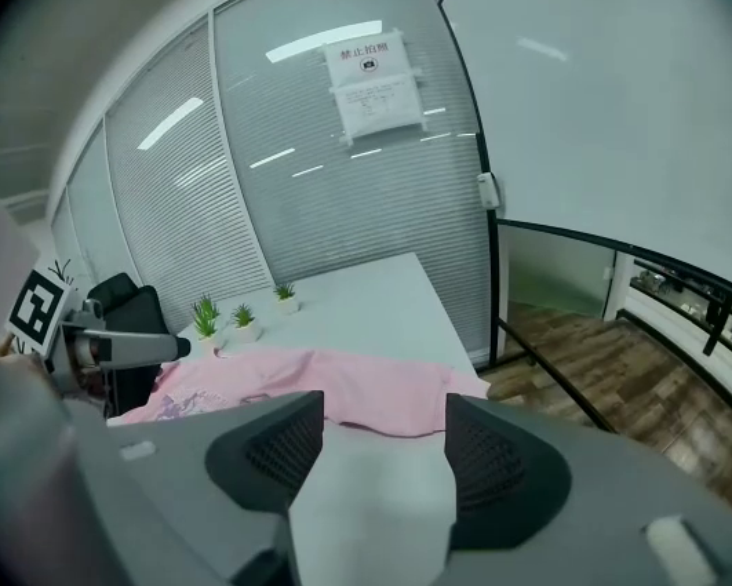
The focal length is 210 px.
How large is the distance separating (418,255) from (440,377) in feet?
2.40

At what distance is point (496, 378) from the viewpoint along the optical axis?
951 millimetres

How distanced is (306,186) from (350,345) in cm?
74.8

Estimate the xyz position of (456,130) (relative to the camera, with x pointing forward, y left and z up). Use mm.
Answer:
(676, -357, 666)

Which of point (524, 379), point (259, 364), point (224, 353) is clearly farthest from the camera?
point (524, 379)

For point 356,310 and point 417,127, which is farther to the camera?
point 417,127

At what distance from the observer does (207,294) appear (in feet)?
3.52

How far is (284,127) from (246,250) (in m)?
0.58

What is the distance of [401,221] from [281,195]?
1.753ft

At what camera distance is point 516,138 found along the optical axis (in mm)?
410

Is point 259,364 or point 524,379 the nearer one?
point 259,364

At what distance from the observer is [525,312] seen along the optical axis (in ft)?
4.45

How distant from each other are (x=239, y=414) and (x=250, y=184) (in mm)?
1052

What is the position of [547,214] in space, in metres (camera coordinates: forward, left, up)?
(0.403, -0.460, 0.205)

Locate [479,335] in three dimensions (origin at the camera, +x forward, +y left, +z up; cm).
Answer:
(104.7, -62.5, -23.8)

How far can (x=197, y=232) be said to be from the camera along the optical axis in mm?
929

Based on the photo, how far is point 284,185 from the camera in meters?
0.82

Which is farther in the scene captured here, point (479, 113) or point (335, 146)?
point (335, 146)

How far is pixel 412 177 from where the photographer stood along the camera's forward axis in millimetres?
773

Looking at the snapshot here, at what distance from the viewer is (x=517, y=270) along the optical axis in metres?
1.07

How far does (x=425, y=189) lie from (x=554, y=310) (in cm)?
140.6

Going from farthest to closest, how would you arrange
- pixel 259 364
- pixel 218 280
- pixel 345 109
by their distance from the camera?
pixel 218 280 > pixel 345 109 > pixel 259 364

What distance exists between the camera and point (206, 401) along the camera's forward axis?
273 millimetres
